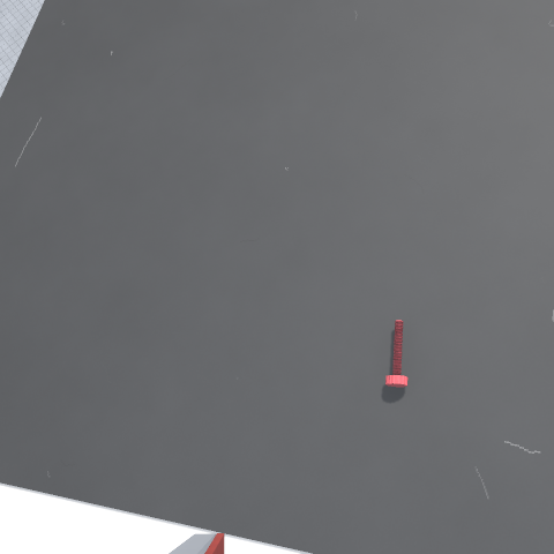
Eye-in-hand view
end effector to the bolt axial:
0.126 m
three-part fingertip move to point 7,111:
Left by 0.243 m / up by 0.157 m / forward by 0.223 m
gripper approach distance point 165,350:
0.150 m
